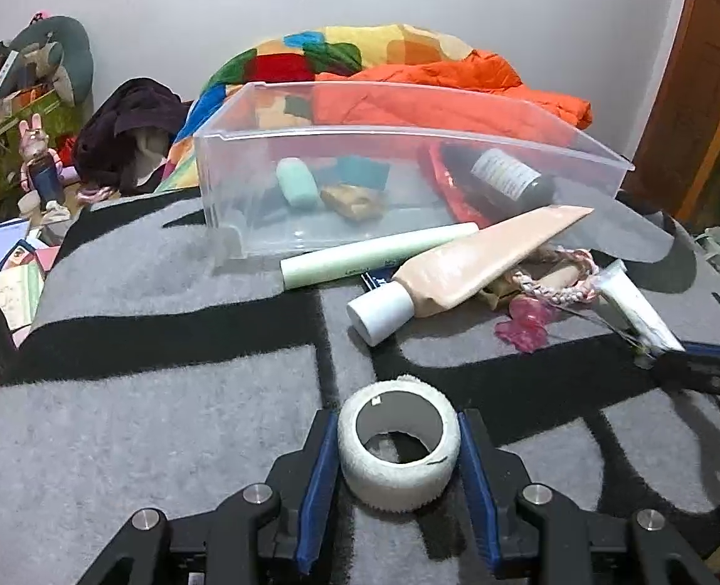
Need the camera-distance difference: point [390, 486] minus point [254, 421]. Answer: Estimated -1.5 in.
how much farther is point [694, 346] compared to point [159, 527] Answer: The gap is 3.3 in.
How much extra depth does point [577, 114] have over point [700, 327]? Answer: 13.4 in behind.
